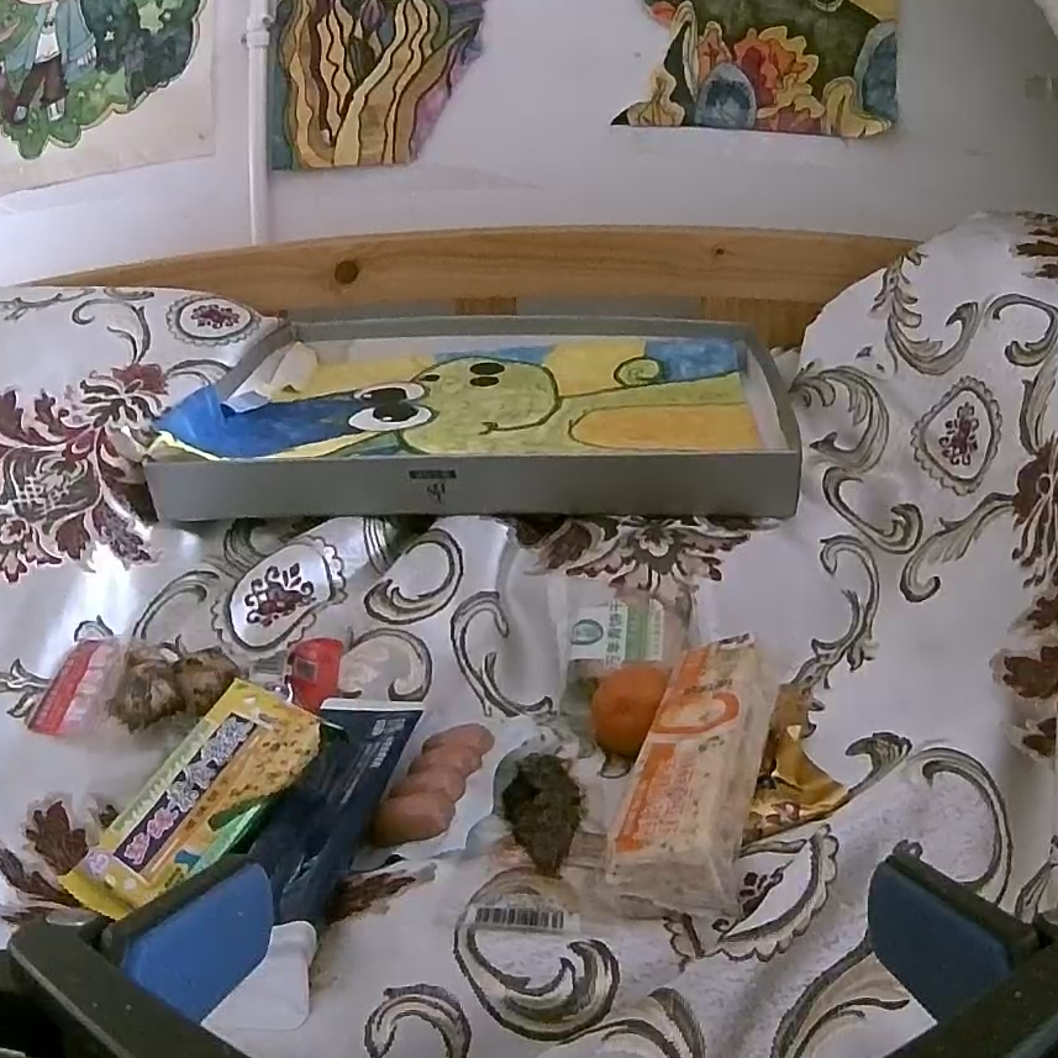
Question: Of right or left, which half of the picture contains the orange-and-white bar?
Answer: right

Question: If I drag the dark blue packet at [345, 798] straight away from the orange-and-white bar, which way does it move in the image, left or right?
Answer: left

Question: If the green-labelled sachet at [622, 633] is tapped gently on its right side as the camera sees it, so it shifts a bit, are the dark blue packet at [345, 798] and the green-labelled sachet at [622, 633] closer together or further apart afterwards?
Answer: closer together

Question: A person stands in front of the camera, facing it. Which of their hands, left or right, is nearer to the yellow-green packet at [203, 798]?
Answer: right

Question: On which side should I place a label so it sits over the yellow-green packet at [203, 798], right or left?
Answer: left

